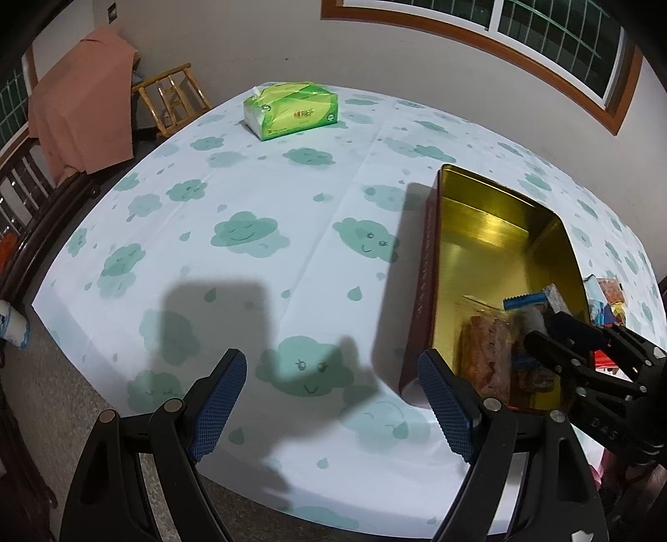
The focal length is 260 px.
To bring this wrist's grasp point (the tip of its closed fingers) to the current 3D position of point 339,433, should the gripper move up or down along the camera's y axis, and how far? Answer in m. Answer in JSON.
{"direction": "down", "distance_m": 0.066}

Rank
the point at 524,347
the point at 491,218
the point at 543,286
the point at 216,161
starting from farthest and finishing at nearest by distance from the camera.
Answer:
the point at 216,161, the point at 491,218, the point at 543,286, the point at 524,347

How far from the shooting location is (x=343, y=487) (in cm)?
13.2

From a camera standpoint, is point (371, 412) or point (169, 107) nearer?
point (371, 412)

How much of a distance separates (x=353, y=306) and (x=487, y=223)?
201 millimetres

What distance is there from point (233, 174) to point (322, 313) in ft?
0.723

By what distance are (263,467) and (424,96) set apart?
1.339m

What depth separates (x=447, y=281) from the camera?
0.721 ft

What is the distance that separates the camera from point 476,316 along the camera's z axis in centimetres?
18.5

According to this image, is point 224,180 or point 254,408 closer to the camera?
point 254,408

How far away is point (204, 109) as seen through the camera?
3.969ft

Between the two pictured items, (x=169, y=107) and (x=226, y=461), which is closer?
(x=226, y=461)

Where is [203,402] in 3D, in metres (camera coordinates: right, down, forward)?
(-0.043, 0.040, 0.071)

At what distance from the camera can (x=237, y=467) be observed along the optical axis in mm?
134

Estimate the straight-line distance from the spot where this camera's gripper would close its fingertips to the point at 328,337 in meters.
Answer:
0.059

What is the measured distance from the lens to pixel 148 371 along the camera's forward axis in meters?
0.162

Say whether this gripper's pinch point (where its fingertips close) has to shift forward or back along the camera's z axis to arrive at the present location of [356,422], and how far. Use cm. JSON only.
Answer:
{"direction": "forward", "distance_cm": 2.6}

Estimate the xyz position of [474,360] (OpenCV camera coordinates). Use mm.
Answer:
(104, 57, 163)

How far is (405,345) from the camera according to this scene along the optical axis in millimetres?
187

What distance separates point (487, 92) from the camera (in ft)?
2.468

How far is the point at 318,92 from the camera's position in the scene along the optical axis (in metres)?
0.321

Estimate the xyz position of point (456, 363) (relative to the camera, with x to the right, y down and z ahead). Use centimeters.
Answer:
(9.8, 6.3, 18.1)

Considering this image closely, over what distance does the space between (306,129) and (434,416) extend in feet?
1.345

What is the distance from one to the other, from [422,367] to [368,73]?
1297 mm

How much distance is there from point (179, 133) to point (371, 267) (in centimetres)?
45.7

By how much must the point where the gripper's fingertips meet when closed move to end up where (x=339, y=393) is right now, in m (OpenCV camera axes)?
(0.005, 0.042, 0.037)

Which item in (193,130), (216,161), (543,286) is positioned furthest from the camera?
(193,130)
